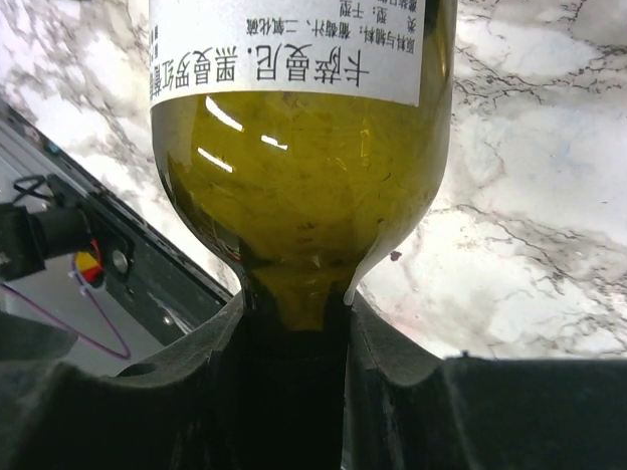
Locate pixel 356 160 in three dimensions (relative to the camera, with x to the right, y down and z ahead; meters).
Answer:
(0.008, -0.014, 0.073)

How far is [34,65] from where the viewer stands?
522mm

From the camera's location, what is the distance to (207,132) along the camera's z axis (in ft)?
0.239

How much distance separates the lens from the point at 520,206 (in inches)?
9.26

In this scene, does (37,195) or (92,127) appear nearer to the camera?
(92,127)

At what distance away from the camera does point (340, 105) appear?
0.070 m

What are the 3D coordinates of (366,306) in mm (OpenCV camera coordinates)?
(16, 21, 116)

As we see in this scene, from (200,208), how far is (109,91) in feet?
1.461

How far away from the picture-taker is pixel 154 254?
1.539 feet

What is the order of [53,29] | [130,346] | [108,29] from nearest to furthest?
1. [108,29]
2. [53,29]
3. [130,346]

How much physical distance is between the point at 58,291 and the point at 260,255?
70.8 cm

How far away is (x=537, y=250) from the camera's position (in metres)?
0.236

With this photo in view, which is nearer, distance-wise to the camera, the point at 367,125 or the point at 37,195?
the point at 367,125

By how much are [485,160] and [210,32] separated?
21.2 centimetres

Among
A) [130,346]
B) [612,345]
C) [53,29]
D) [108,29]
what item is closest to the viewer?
[612,345]

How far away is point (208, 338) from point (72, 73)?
51.5 centimetres

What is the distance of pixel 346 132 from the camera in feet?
0.233

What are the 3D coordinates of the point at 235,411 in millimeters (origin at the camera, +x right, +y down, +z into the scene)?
(-20, 45, 99)

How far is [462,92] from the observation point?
0.238 metres

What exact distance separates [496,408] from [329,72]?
0.188ft

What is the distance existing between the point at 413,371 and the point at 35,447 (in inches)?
2.10

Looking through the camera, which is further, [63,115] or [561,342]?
[63,115]

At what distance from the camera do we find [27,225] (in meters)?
0.458
